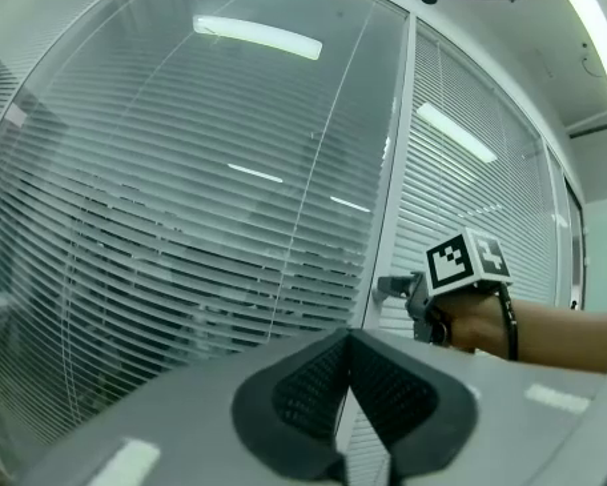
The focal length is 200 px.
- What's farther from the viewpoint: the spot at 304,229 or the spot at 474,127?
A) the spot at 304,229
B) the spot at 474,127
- B
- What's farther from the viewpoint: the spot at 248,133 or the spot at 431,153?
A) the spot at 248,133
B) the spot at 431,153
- B
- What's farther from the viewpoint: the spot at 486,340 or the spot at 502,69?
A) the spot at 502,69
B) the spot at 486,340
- A
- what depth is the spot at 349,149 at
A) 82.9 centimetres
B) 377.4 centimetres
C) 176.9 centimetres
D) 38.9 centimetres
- D
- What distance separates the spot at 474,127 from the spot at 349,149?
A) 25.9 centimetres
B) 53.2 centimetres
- B
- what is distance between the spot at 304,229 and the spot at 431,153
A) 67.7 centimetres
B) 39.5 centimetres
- B
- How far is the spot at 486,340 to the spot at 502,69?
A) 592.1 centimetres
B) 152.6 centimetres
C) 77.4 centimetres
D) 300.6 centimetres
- B
